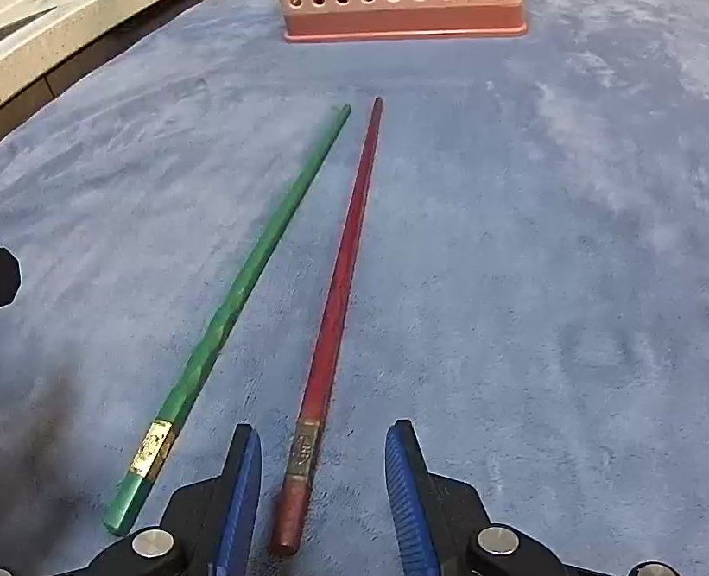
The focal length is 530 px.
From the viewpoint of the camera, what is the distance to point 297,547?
13.0 centimetres

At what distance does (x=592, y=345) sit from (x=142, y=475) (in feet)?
0.484

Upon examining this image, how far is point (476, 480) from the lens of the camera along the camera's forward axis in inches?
5.44

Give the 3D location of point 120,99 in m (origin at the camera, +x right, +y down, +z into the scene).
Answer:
(-0.174, -0.144, 0.360)

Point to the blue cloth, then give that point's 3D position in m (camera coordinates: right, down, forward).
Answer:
(664, 265), at (0.118, -0.009, 0.180)

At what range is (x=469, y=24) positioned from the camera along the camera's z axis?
34.6 centimetres

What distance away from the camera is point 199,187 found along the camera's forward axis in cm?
25.5

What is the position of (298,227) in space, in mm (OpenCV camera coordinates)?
(-23, -25, 222)

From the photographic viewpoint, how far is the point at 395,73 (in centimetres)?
31.4

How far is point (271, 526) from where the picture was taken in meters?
0.136

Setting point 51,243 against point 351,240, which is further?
point 51,243

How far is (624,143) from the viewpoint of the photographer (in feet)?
0.773

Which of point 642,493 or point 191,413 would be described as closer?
point 642,493

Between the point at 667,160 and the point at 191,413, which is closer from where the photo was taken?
the point at 191,413

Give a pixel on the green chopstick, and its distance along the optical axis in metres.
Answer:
(231, 298), 0.194 metres

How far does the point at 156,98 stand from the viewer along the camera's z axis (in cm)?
34.6

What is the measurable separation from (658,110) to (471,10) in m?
0.153

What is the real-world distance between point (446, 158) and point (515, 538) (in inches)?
7.64

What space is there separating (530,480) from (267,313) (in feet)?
0.351
